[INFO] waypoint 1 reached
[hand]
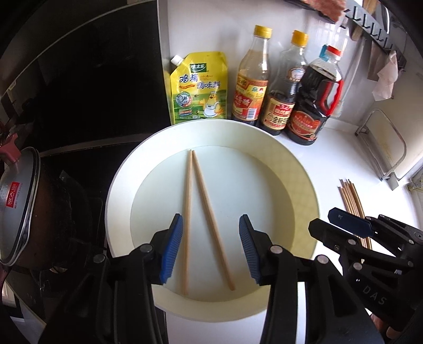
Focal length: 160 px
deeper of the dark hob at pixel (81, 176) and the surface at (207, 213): The dark hob at pixel (81, 176)
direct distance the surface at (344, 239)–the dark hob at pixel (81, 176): 45.0 centimetres
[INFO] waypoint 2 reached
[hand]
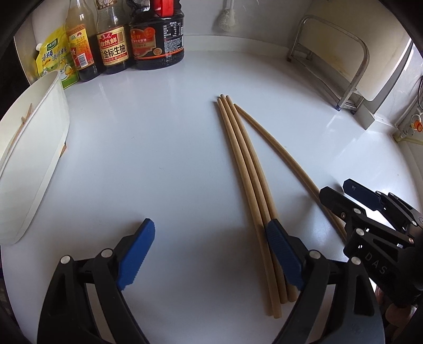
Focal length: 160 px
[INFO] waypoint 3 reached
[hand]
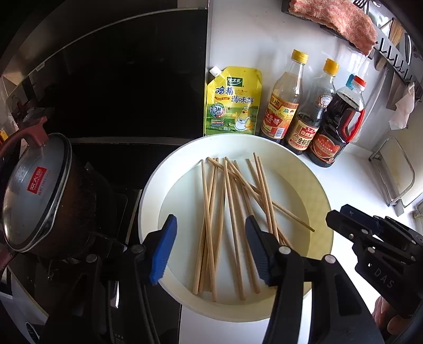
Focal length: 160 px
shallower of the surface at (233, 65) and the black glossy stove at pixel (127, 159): The surface at (233, 65)
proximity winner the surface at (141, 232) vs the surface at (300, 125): The surface at (141, 232)
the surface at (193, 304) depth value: 14.1 centimetres
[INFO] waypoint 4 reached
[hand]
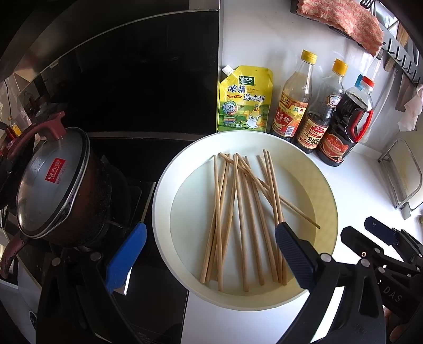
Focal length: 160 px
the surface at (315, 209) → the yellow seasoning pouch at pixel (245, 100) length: 28.6 centimetres
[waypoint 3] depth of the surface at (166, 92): 27.4 centimetres
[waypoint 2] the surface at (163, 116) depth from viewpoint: 17.5 centimetres
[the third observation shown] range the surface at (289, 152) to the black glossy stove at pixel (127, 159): 34.5 centimetres
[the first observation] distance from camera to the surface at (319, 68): 21.9 centimetres
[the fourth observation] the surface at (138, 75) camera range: 25.8 centimetres
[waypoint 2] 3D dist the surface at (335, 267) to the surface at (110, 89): 34.2 centimetres
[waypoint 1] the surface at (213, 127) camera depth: 27.6 centimetres
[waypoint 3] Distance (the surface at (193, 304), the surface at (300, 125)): 38.6 centimetres
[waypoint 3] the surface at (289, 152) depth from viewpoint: 27.1 centimetres
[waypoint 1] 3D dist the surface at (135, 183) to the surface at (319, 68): 41.4 centimetres
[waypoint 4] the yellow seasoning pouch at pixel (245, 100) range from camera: 35.1 centimetres
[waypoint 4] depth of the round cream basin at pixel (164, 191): 23.9 centimetres
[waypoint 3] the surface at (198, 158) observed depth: 29.5 centimetres
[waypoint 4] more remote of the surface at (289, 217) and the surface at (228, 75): The surface at (228, 75)
